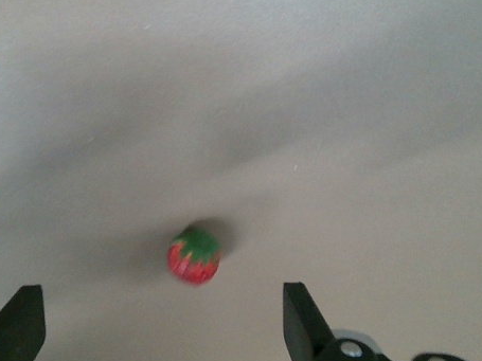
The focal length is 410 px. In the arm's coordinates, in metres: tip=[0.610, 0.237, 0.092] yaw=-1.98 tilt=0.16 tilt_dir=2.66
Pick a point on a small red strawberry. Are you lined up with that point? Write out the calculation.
Small red strawberry: at (194, 248)
Spot straight below the gripper: (173, 196)
Offset right in the image: about 0.012 m
Offset up in the image: about -0.026 m
Image right, in the arm's axes = (cos(yaw), sin(yaw)) = (cos(-1.98), sin(-1.98)) = (-0.398, -0.917)
Image up, in the arm's axes = (-sin(yaw), cos(yaw)) = (0.917, -0.398)
Move = offset right * image right + offset up * image up = 0.012 * (-0.398, -0.917) + (-0.026) * (0.917, -0.398) = (-0.029, -0.001) m
New position = tip + move = (0.610, 0.237) + (-0.029, -0.001) = (0.581, 0.236) m
Length of the move = sqrt((-0.029)^2 + (-0.001)^2) = 0.029 m
Lined up (within 0.02 m)? 0.029 >= 0.02, so no
